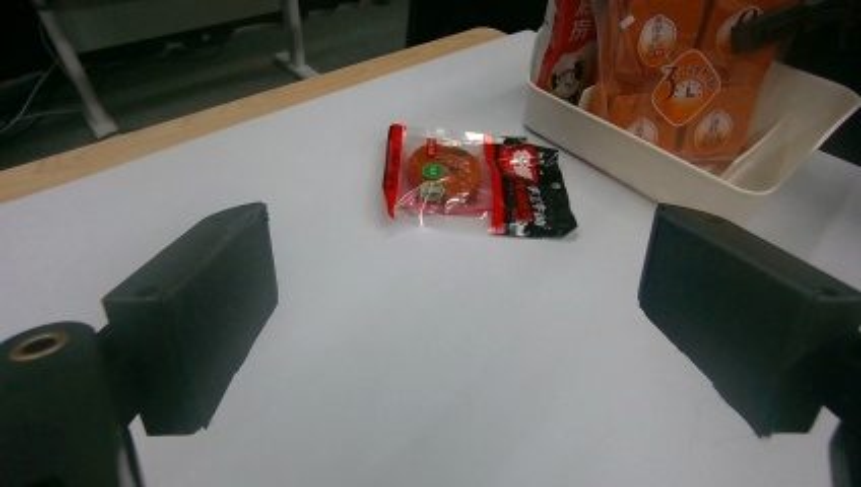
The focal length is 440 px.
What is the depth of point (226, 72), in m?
1.817
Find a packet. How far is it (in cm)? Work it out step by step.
Pixel: (470, 175)
Endpoints: (384, 171), (565, 193)
Apparent size = √((565 − 384)² + (193 − 171)²) = 182 px
Actual size ≈ 15.2 cm
Distance = focal length × actual size / apparent size = 440 × 15.2 / 182 = 36.7 cm
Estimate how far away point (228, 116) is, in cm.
43.6
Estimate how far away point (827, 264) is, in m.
0.348
